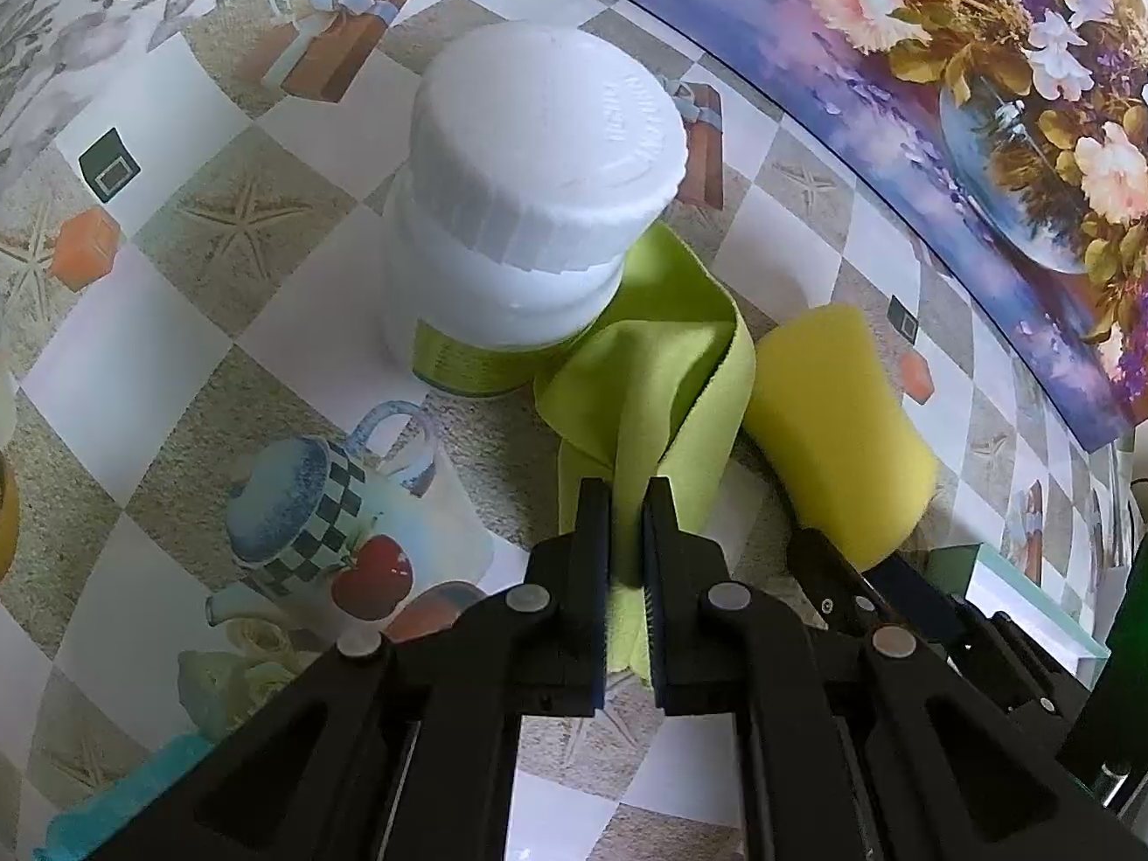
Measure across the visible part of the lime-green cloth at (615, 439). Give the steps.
Real size ≈ 5.1 cm
Edges: (540, 414), (720, 475)
Size in pixels = √((720 − 540)² + (475 − 414)²) = 190 px
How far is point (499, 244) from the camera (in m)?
0.085
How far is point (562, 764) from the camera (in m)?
0.135
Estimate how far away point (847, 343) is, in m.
0.186
